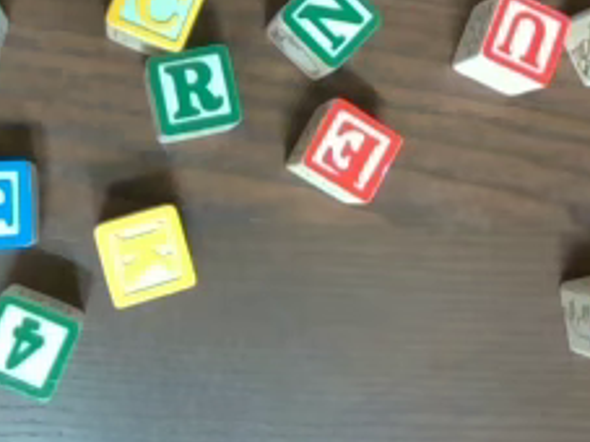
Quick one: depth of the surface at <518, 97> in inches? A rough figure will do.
14 inches, roughly.
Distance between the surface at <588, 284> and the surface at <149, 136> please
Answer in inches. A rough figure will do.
roughly 7 inches
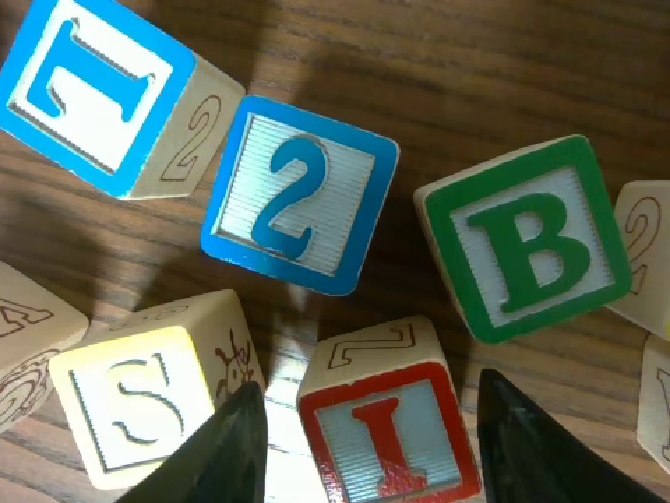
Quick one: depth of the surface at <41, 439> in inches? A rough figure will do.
5 inches, roughly.
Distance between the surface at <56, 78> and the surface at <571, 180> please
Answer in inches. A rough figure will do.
roughly 4 inches
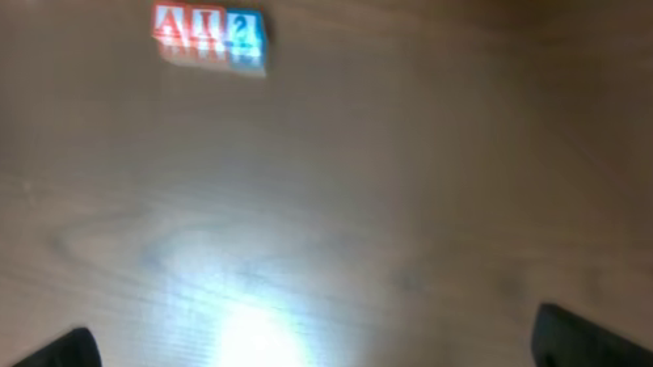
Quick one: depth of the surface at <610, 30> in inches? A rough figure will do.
15 inches, roughly.
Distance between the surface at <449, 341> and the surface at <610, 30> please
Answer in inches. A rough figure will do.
roughly 12 inches
